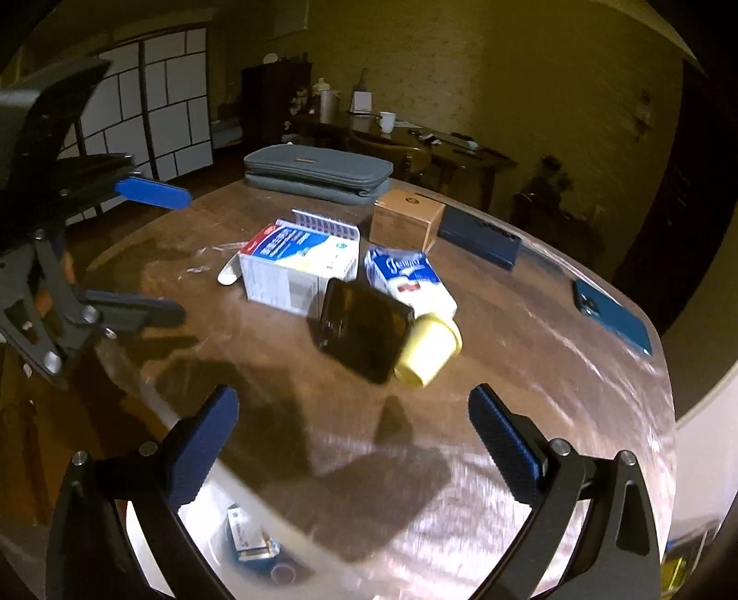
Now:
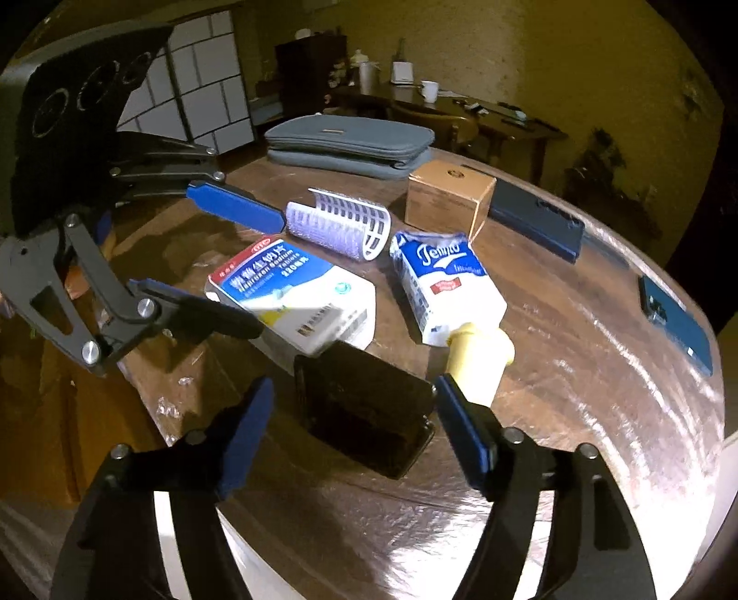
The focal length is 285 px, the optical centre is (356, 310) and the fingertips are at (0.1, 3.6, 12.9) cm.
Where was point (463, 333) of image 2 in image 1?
[426, 318]
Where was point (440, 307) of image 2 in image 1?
[405, 302]
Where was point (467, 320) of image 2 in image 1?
[429, 311]
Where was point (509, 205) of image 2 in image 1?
[455, 226]
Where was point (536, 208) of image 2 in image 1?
[479, 228]
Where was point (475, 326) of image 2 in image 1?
[436, 315]
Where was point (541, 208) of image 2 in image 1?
[483, 228]
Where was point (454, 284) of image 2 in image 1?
[415, 287]
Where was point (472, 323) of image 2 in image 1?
[433, 313]
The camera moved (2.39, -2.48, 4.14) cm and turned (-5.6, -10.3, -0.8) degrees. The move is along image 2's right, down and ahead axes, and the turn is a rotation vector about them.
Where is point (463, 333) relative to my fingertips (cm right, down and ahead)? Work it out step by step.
Match in image 1: (426, 318)
Lens distortion: small
Without the rotation = (426, 318) rotated by (5.6, 10.3, 0.8) degrees = (484, 291)
Disparity in y = 291 − 333 = -42 px
Pixels from centre = 291 − 310 = -19 px
Depth = (focal length × move down − pixels from centre × move ahead) / disparity = (285 × (-2.48) − (-19) × 4.14) / (-42) = (-706.8 − (-78.66)) / (-42) = -628.14 / (-42) = 15.0 cm
Right of the camera ≈ 5.9 cm
Down from the camera ≈ 1.3 cm
Offset = (right, down, depth) − fingertips = (5.9, 1.3, 15.0) − (0.1, 3.6, 12.9) = (5.8, -2.3, 2.1) cm
Between the fingers? no
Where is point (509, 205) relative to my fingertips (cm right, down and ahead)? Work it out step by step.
Match in image 1: (455, 226)
Lens distortion: too large to triangulate
Depth ≈ 23.9 cm
Right of the camera ≈ 15.2 cm
Down from the camera ≈ -10.5 cm
Offset = (right, down, depth) − fingertips = (15.2, -10.5, 23.9) − (0.1, 3.6, 12.9) = (15.1, -14.1, 11.0) cm
Between the fingers? no
